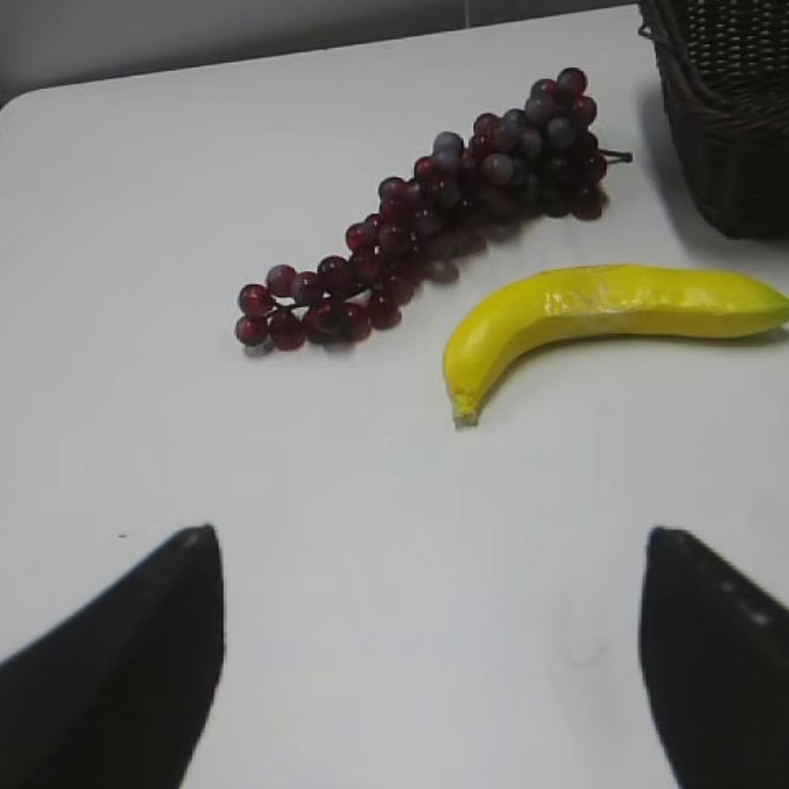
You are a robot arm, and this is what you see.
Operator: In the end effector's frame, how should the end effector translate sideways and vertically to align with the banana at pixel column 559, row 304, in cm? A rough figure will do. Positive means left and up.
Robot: -7, -4
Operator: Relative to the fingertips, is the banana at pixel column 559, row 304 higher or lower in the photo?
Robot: higher
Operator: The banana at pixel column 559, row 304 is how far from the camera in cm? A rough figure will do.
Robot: 40
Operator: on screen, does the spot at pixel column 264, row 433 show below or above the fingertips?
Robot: above
